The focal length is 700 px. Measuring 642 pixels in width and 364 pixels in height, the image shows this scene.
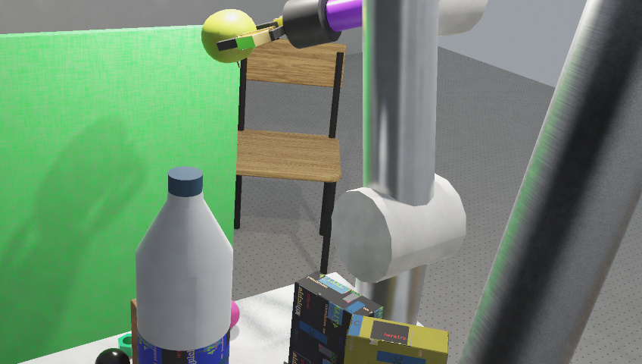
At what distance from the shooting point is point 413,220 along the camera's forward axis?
752mm

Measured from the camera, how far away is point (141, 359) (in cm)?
65.5

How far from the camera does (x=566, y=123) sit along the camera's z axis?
1.066ft

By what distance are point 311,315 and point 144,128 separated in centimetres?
58.4

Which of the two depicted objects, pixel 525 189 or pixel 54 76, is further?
pixel 54 76

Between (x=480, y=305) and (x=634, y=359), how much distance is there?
2.375m

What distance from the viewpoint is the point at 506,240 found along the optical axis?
360mm

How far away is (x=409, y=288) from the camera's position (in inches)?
31.47

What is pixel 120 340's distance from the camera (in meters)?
0.855

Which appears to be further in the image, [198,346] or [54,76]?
[54,76]

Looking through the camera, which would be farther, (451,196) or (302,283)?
(451,196)

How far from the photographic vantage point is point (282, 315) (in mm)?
955

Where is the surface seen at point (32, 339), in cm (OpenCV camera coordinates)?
(-50.6, 27.6, 122.2)

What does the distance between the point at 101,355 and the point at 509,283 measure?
578 mm

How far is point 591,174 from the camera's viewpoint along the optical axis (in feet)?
1.054

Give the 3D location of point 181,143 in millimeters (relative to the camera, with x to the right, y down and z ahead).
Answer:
(-248, -68, 1237)

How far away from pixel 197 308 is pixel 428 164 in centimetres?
29.8
